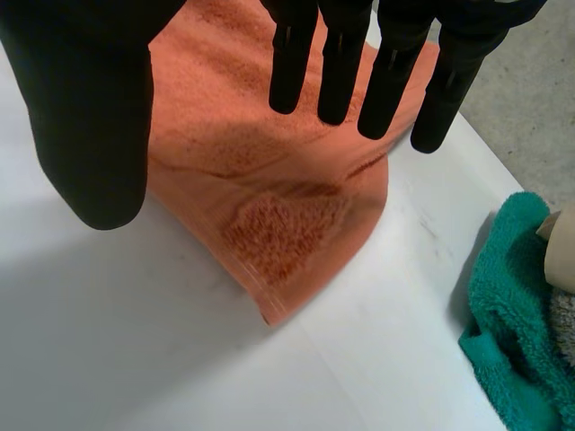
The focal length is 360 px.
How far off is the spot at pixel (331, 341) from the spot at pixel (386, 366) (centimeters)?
~3.3cm.

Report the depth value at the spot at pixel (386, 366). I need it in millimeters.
~165mm.

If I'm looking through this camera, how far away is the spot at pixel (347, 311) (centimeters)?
~17.1cm.

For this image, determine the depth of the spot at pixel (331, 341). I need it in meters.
~0.156m.

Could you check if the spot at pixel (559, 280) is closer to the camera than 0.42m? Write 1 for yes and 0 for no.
1

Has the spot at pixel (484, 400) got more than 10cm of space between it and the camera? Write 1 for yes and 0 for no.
1

